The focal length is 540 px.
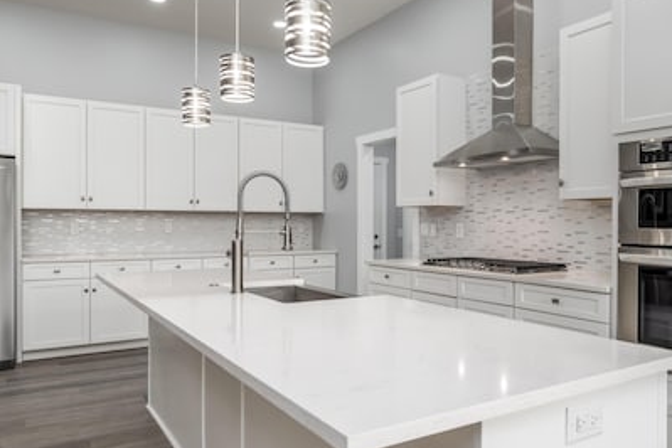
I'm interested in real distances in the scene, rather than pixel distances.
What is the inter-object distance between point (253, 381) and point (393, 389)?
0.32 metres

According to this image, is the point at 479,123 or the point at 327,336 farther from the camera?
the point at 479,123

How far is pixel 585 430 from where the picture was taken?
1226 mm

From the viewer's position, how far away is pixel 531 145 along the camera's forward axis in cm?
331

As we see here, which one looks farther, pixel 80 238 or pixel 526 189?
pixel 80 238

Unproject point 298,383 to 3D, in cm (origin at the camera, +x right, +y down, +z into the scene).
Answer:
(-8, 33, 113)

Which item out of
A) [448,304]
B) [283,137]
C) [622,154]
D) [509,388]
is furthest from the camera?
[283,137]

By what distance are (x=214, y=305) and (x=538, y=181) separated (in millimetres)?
2525

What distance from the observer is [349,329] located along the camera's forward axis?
1.70 m

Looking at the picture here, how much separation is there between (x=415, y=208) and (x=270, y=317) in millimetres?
3353

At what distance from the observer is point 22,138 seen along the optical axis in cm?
479

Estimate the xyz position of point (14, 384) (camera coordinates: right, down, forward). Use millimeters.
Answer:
(-2395, 1202, 4074)

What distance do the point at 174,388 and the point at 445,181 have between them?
251 centimetres

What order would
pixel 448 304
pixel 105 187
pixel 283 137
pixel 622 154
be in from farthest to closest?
1. pixel 283 137
2. pixel 105 187
3. pixel 448 304
4. pixel 622 154

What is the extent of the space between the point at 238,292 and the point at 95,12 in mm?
4093

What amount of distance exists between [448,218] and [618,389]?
3324 mm

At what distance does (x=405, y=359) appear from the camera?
1.32m

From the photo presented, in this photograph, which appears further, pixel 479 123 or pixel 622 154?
pixel 479 123

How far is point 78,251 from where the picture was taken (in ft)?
17.5

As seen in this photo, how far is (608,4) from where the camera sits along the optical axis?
325 centimetres

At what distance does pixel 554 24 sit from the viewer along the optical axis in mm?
3593

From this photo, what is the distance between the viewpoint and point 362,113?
566cm

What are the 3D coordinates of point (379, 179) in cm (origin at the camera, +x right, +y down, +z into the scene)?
(62, -62, 745)
